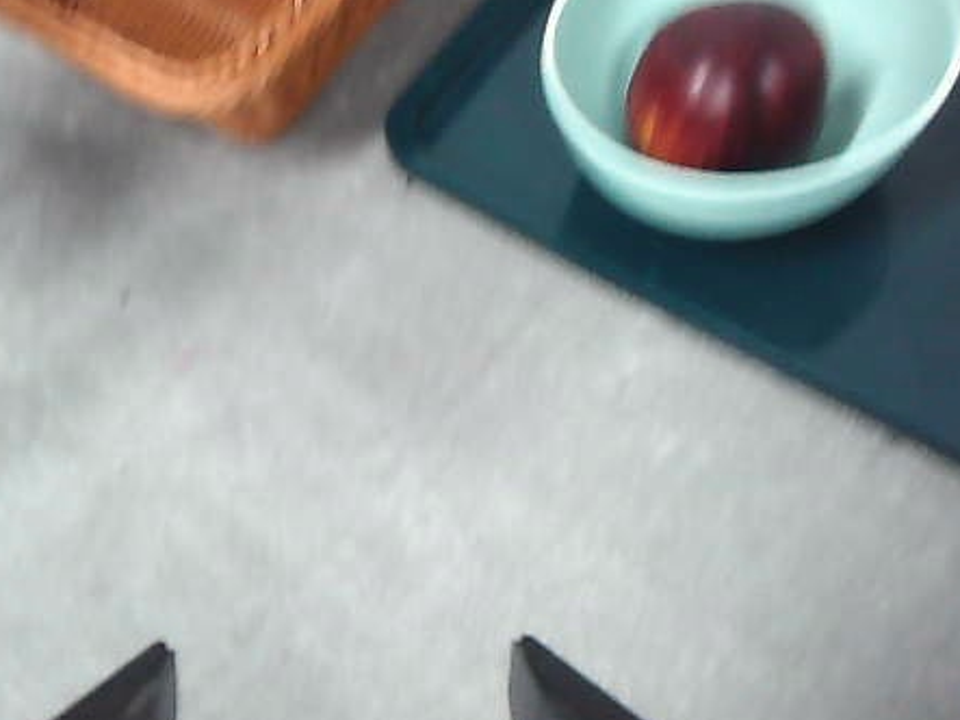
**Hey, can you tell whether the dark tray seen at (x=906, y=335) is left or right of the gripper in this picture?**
Right.

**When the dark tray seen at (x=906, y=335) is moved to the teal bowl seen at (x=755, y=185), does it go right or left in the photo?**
Left.

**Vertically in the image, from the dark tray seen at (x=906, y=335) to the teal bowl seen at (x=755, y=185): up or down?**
Up.

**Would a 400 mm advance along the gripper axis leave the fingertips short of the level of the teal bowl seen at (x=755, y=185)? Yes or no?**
No.

